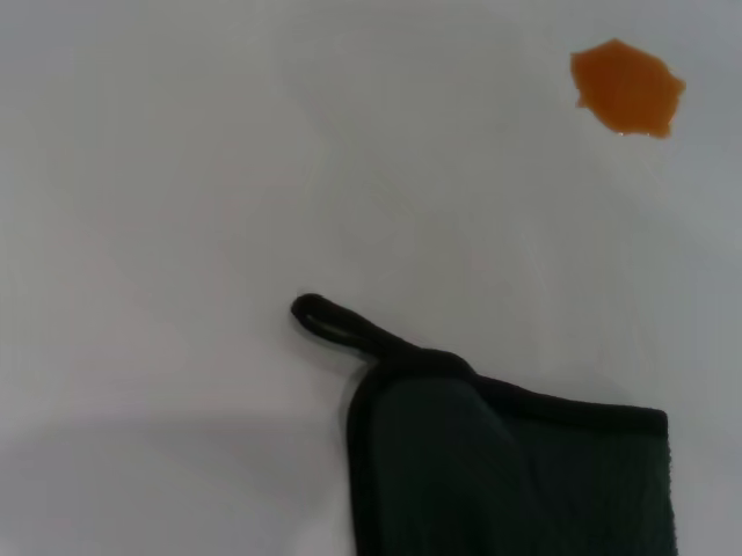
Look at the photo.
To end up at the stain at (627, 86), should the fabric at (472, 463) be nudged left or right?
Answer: right
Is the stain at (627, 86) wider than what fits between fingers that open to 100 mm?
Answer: No
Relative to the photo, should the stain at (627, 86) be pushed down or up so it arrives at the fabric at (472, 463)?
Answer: down
